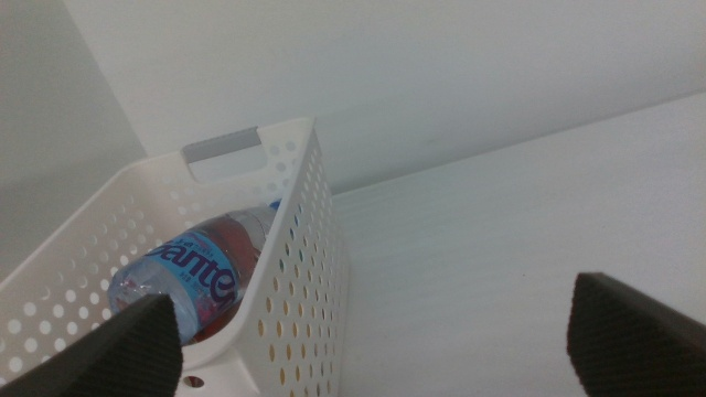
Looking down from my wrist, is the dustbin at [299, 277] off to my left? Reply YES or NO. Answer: YES
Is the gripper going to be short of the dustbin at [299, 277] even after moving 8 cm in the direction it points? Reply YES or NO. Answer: YES
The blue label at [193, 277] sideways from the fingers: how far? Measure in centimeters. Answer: left by 11.0
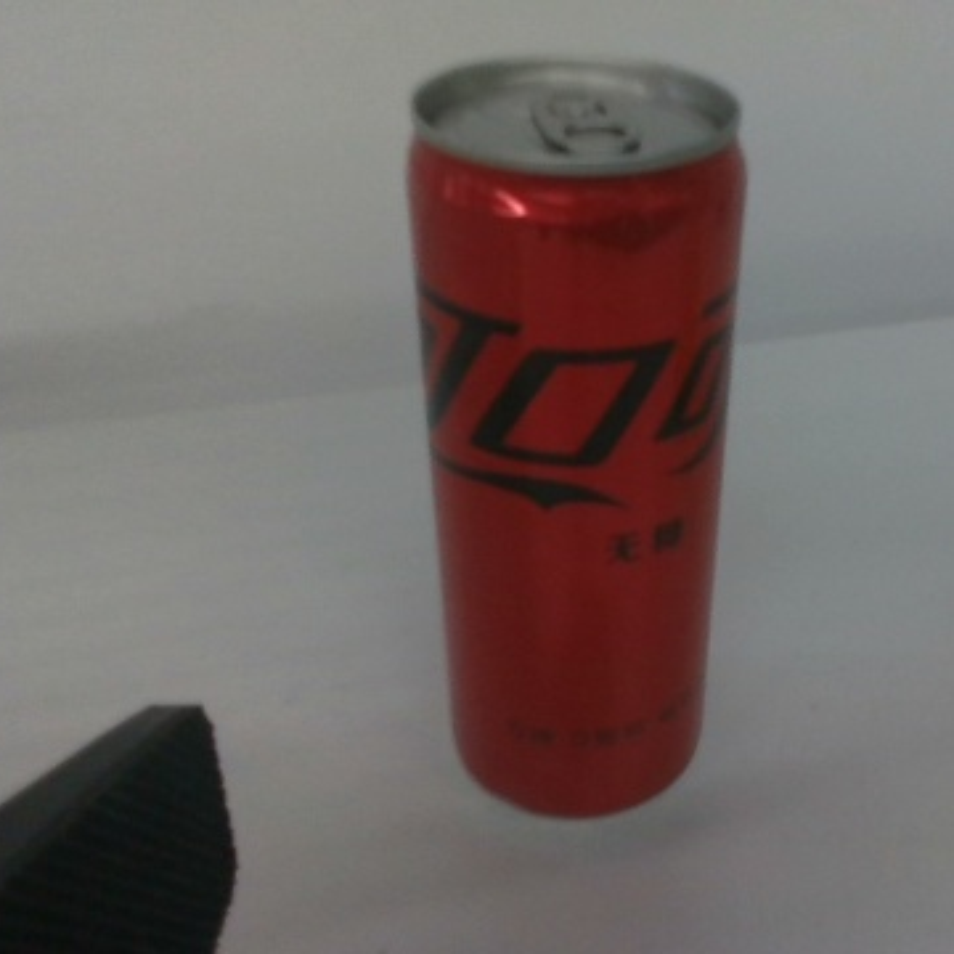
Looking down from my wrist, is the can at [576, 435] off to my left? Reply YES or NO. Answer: YES
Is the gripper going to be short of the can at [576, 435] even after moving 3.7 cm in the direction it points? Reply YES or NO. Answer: YES
